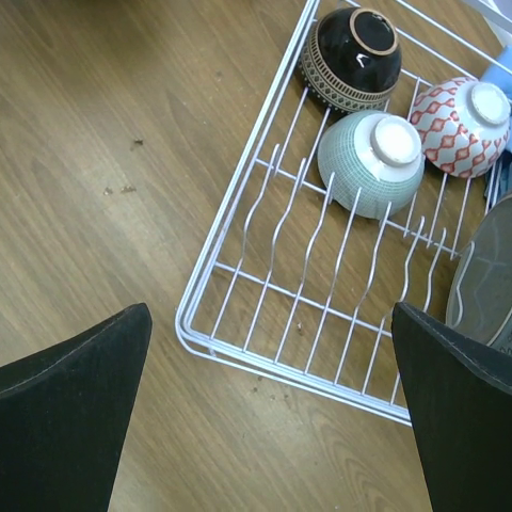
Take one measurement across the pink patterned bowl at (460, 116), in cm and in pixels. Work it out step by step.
Actual span ≈ 10.5 cm
Opposite edges: (446, 82), (485, 171)
Span in pixels = √((485 − 446)² + (171 − 82)²) = 97 px
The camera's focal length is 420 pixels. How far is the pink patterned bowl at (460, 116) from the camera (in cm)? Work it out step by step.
Distance from the camera = focal length × actual span / span in pixels = 420 × 10.5 / 97 = 45.5 cm
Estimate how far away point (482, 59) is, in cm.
55.5
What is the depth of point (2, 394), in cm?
7.4
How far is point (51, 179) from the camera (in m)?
0.35
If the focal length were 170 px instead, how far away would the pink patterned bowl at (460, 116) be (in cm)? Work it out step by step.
Distance from the camera = focal length × actual span / span in pixels = 170 × 10.5 / 97 = 18.4 cm
